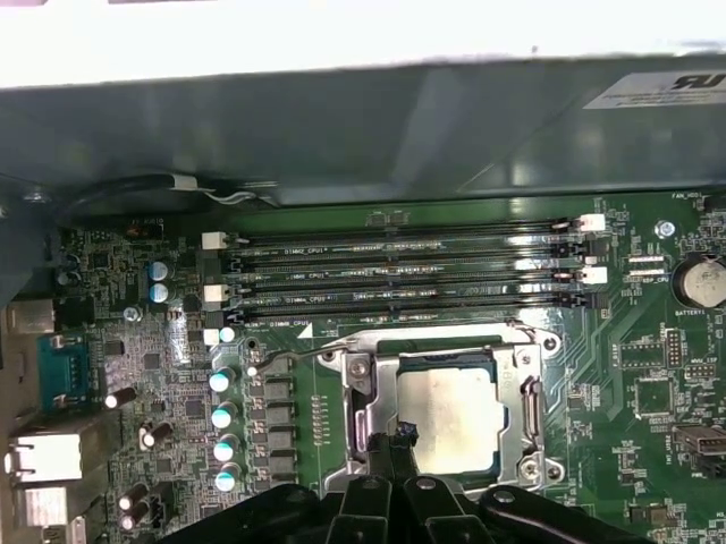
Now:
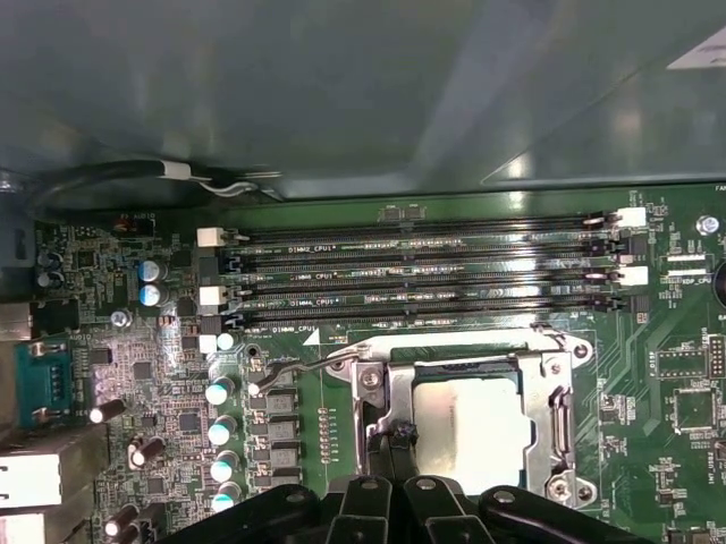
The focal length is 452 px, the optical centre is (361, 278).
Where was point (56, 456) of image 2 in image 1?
[76, 435]
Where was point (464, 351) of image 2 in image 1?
[444, 344]
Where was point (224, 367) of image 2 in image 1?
[226, 358]
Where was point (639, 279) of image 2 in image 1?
[599, 278]
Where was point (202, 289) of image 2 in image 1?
[206, 287]
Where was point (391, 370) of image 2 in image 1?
[378, 360]
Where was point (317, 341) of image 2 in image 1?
[310, 335]
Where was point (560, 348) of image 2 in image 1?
[531, 341]
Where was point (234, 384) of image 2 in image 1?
[235, 374]
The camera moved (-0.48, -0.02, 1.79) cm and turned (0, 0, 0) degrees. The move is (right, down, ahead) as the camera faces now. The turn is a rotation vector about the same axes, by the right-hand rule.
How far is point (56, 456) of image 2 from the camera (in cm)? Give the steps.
Match in image 1: (76, 435)
Lens distortion: small
With the camera's turn undone = (76, 435) rotated by (0, 0, 0) degrees = (76, 435)
Shift in y = 435 − 456 = -21 px
Pixels from centre = 435 − 278 = 157 px
Depth = (focal length × move down − pixels from centre × move ahead) / shift = (452 × (-0.02) − 157 × 1.79) / (-21) = (-9.04 − 281.03) / (-21) = -290.07 / (-21) = 13.8 cm
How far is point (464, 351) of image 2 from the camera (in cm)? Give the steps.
Match in image 1: (444, 344)
Lens distortion: small
With the camera's turn undone = (444, 344) rotated by (0, 0, 0) degrees = (444, 344)
Shift in x = 444 − 464 = -20 px
Pixels from centre = 444 − 361 = 83 px
Depth = (focal length × move right − pixels from centre × move ahead) / shift = (452 × (-0.48) − 83 × 1.79) / (-20) = (-216.96 − 148.57) / (-20) = -365.53 / (-20) = 18.3 cm
